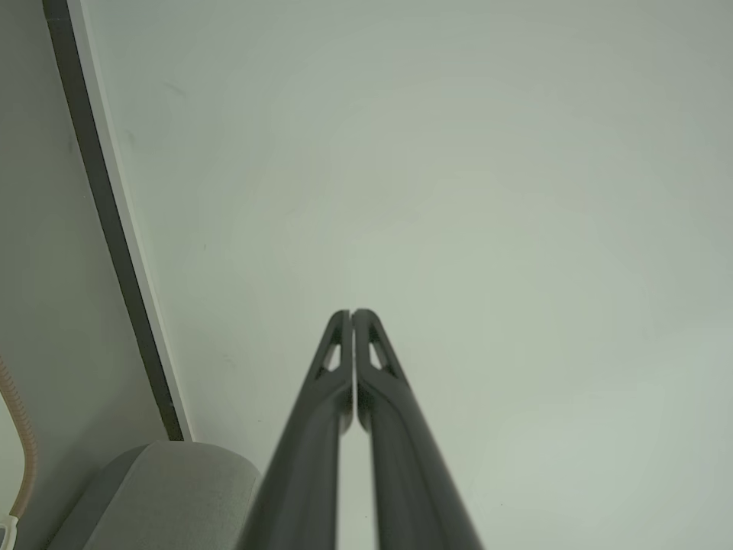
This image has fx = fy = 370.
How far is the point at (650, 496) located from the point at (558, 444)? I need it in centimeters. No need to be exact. ~41 centimetres.
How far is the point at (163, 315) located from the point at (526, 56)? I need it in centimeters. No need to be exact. ~85 centimetres.
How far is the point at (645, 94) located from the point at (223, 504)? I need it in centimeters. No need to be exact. ~98 centimetres.
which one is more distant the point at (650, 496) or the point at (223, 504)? The point at (650, 496).
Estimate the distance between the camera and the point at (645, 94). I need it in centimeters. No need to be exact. ~63 centimetres.
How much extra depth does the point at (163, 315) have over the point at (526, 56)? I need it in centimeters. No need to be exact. ~18 centimetres.
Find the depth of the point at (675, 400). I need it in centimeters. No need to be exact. ~92 centimetres.
